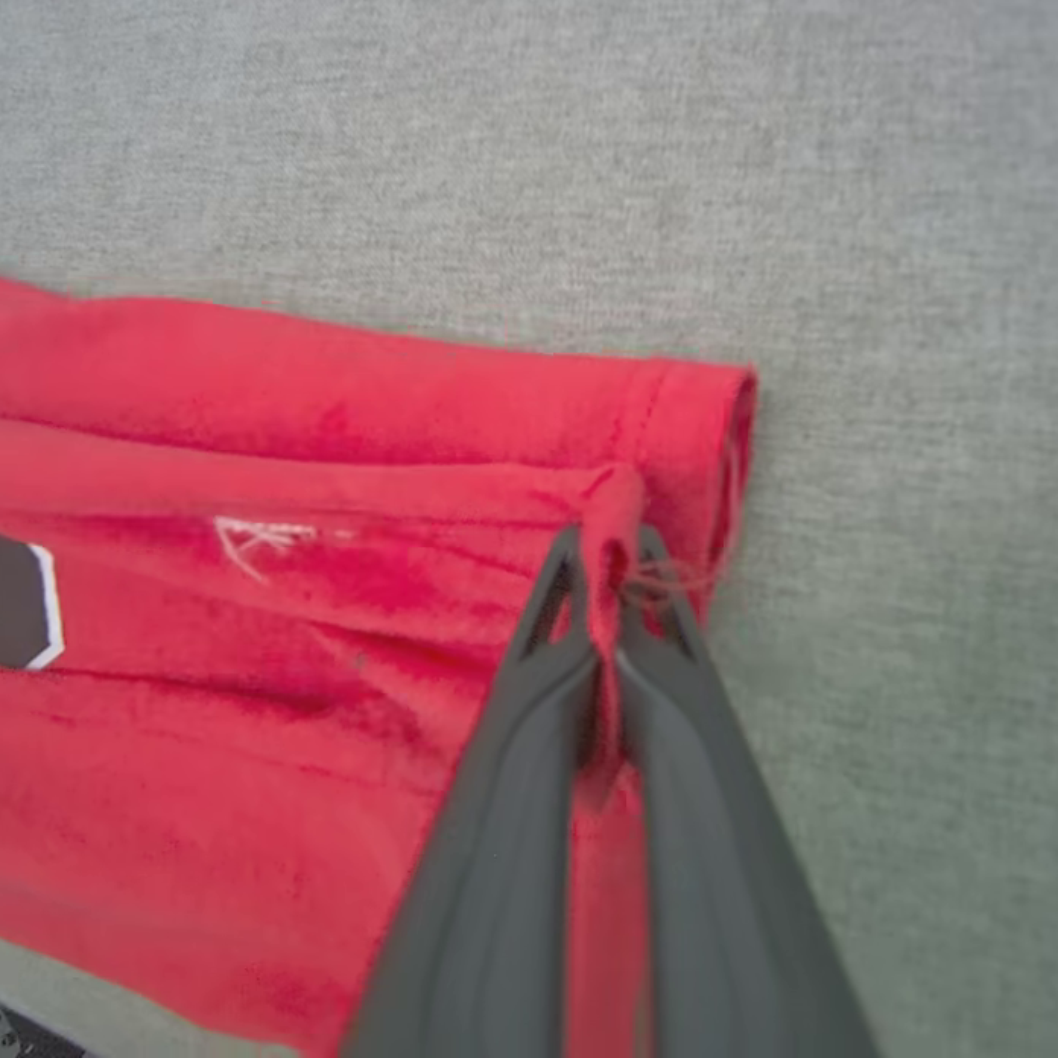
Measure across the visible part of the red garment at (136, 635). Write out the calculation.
Physical size ~ 15.0 cm
Edge pixels: (83, 966), (191, 303)
Apparent size = sqrt((191 - 83)**2 + (966 - 303)**2) = 672 px
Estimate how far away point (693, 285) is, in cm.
13.4
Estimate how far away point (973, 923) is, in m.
0.11
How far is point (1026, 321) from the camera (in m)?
0.12
